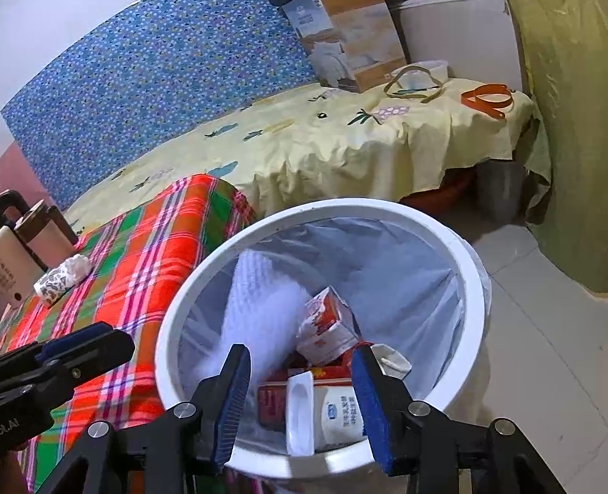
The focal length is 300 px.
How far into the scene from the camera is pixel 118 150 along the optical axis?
4.239ft

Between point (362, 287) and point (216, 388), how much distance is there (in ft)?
0.779

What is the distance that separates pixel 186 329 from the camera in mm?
229

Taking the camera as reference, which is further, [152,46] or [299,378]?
[152,46]

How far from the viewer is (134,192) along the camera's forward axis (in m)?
0.922

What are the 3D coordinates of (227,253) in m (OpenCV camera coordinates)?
(-0.073, 0.006, 0.279)

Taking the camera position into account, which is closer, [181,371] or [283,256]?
[181,371]

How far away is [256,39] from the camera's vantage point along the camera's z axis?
47.76 inches

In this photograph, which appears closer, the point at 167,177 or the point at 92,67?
the point at 167,177

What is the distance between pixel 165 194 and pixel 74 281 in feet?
0.783

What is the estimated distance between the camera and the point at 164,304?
24.9 cm

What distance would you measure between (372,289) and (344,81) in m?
1.156

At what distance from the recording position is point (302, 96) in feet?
4.091

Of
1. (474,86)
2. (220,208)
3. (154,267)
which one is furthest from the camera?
(474,86)

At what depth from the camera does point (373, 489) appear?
14.4 cm

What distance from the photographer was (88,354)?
111mm

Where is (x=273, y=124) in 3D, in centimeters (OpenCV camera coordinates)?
(-10.1, -42.7, 96.7)

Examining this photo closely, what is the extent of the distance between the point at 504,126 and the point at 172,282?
32.16 inches

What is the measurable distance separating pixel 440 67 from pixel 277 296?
106.6 cm

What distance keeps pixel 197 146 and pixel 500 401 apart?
1.309 meters

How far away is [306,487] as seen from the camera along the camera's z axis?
127mm

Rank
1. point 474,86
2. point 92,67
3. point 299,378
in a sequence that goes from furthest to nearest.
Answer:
point 92,67 → point 474,86 → point 299,378

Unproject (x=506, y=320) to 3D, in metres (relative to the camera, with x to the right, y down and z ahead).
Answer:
(0.528, 0.174, 0.622)
